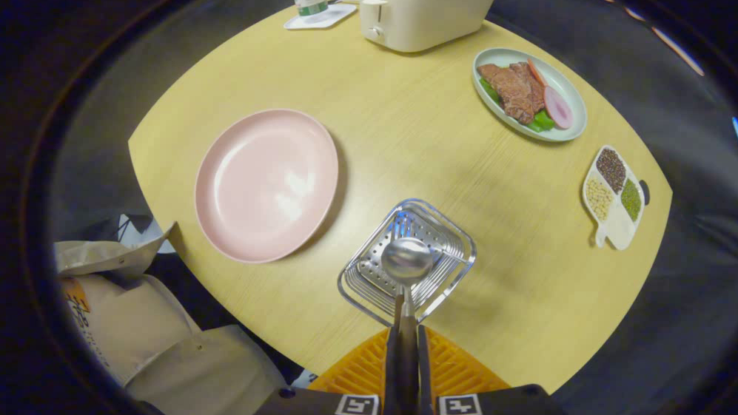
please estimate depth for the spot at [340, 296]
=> 278 millimetres
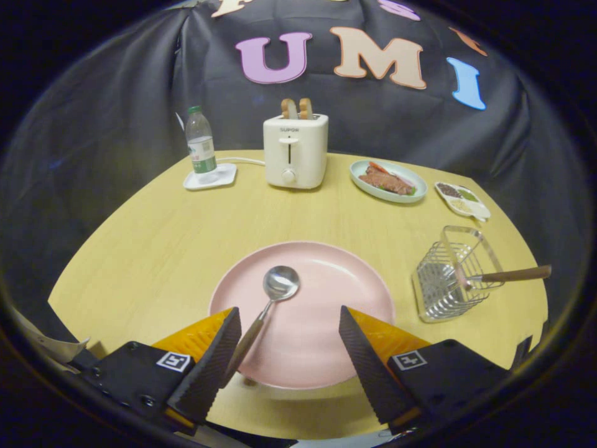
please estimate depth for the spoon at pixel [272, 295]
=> 227 millimetres
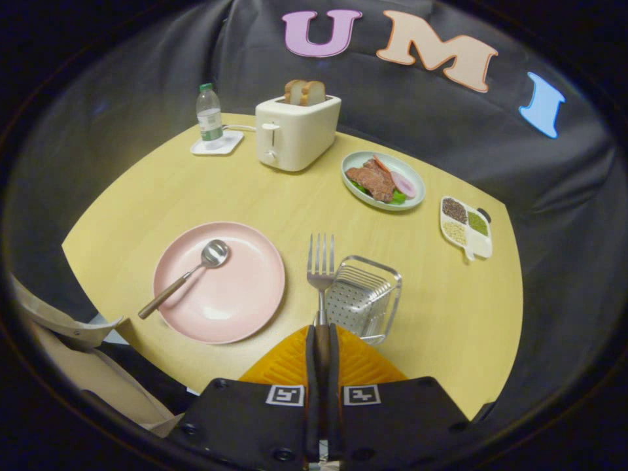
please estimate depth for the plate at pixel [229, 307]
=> 276 millimetres
